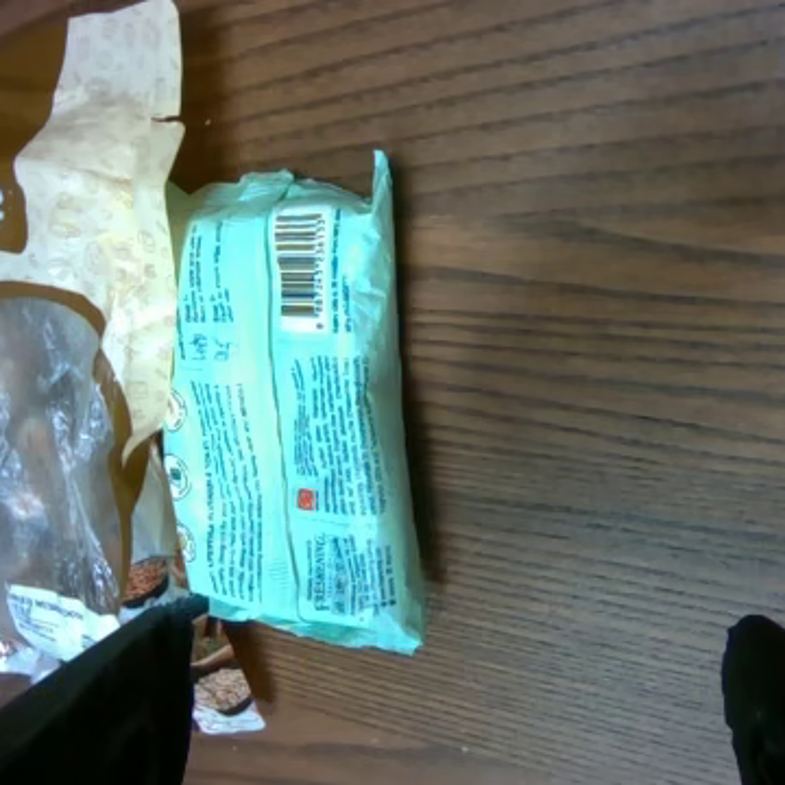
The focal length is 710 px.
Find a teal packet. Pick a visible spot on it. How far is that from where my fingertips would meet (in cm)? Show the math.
Where the fingertips would meet: pixel (474, 648), depth ≈ 9.5 cm
Teal packet: pixel (286, 417), depth ≈ 17.9 cm
Ahead = object depth − fingertip depth = 17.9 − 9.5 = 8.4 cm
Right of the fingertips ≈ -4.8 cm
Down from the fingertips ≈ -2.8 cm
Straight-line distance = √(ahead² + right² + down²) = √(8.4² + (-4.8)² + (-2.8)²) = 10.1 cm
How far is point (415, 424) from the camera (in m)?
0.192
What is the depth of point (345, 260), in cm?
16.0
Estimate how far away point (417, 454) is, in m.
0.194
